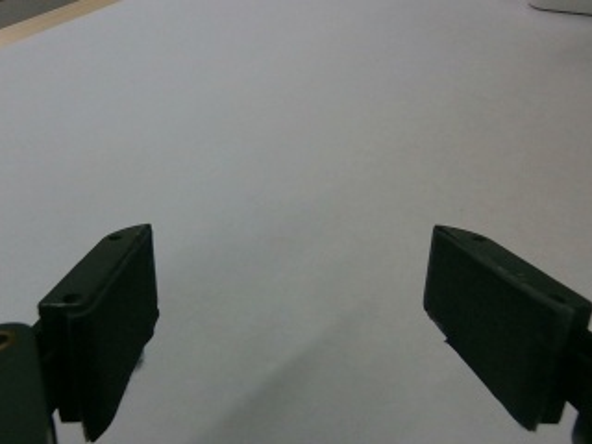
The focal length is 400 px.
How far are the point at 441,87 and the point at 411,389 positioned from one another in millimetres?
193

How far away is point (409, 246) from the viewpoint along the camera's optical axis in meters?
0.186

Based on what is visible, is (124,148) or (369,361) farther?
(124,148)

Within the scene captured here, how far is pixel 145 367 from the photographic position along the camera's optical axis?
15.4cm

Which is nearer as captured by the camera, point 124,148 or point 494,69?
point 124,148

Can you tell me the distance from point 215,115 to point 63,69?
0.152 metres

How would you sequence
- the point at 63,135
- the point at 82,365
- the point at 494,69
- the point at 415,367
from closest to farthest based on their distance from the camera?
the point at 82,365 < the point at 415,367 < the point at 63,135 < the point at 494,69

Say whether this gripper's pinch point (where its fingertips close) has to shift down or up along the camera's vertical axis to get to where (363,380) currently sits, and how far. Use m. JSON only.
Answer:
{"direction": "down", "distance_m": 0.050}

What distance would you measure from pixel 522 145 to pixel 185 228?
0.185 m

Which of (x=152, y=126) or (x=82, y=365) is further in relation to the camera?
(x=152, y=126)

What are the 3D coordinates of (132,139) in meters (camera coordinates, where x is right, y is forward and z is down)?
(-0.103, 0.244, -0.052)

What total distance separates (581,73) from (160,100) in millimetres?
273

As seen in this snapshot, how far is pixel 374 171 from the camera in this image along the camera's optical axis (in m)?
0.217

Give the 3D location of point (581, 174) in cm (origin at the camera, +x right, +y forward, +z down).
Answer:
(14.1, 21.2, -2.3)

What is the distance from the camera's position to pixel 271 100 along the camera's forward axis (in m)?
0.263

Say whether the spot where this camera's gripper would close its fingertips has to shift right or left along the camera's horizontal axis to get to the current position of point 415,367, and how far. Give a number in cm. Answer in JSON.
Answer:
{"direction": "right", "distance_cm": 4.5}

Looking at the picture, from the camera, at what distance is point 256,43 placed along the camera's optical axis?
313mm

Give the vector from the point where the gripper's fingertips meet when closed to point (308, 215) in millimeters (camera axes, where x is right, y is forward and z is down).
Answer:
(6, 86, -11)

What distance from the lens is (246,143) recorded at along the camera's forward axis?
0.237 metres

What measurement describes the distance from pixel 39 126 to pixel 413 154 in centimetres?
24.1

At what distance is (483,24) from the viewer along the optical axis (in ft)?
1.033

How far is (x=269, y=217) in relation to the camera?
0.200 m

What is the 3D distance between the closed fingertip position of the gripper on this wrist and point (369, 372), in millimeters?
67

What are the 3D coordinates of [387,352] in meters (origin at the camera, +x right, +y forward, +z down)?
(0.034, 0.156, 0.050)

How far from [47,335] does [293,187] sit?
0.159m

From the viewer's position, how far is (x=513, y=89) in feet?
0.854

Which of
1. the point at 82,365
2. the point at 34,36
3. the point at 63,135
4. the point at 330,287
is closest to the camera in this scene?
the point at 82,365
